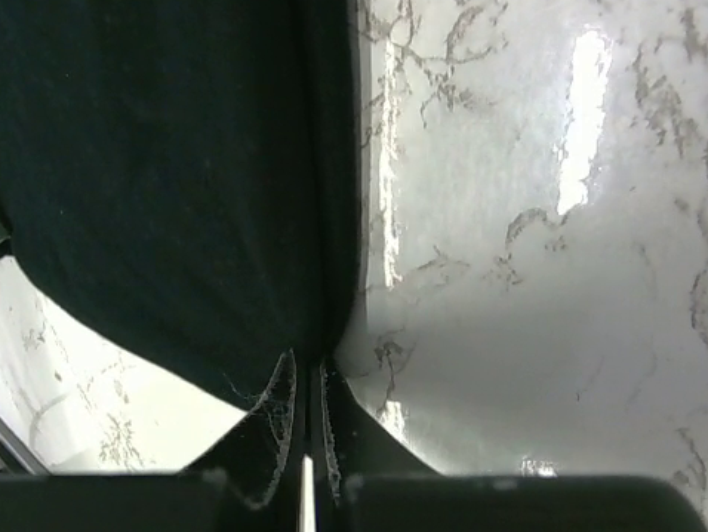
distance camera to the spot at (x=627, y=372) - 10 cm
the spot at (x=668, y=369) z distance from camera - 9 cm
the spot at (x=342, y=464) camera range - 8 cm
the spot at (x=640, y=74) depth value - 8 cm
